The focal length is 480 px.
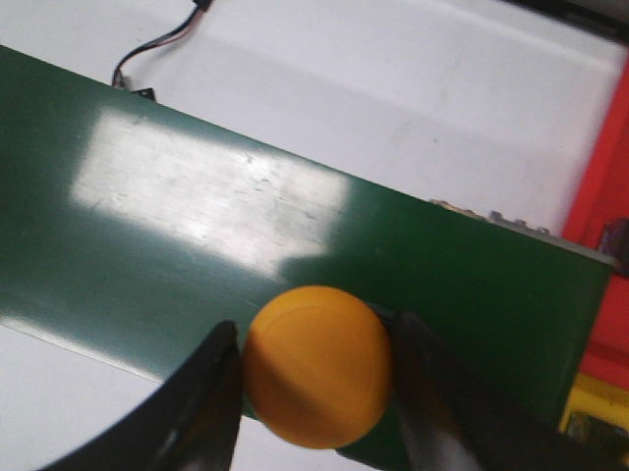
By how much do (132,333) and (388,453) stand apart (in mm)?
156

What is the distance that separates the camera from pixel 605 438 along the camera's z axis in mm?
293

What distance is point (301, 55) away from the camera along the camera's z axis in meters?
0.359

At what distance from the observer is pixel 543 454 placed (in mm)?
61

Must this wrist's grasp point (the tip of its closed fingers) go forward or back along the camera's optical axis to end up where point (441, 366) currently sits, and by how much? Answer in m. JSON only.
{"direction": "back", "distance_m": 0.029}

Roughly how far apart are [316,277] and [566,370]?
5.75 inches

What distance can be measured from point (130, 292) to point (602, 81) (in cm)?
35.4

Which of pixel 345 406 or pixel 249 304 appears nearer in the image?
pixel 345 406

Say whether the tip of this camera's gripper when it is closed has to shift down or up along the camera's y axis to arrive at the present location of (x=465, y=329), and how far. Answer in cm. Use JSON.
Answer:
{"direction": "down", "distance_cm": 2.7}

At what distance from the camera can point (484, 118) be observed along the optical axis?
35.4 cm

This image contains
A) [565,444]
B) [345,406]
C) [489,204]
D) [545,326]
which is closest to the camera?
[565,444]

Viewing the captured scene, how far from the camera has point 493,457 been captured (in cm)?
6.1

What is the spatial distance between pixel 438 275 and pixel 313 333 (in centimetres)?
18.0

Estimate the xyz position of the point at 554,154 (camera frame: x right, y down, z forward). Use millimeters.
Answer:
(174, -50, 350)

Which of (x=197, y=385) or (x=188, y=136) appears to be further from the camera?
(x=188, y=136)

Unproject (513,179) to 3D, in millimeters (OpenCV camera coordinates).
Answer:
(144, -32, 347)

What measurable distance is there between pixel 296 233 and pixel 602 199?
226mm

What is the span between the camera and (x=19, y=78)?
283 millimetres

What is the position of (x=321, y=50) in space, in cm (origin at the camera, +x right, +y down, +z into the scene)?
(0.8, -12.9, 36.1)

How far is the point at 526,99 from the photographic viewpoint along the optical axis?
14.00 inches

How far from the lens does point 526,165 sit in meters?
0.349

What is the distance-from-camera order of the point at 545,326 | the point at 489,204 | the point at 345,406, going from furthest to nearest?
1. the point at 489,204
2. the point at 545,326
3. the point at 345,406

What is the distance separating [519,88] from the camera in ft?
1.170

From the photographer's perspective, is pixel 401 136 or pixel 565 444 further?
pixel 401 136

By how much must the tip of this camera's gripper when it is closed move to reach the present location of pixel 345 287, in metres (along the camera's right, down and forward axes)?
(0.016, 0.004, 0.156)

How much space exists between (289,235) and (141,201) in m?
0.087

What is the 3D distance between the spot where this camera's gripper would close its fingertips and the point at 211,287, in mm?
167
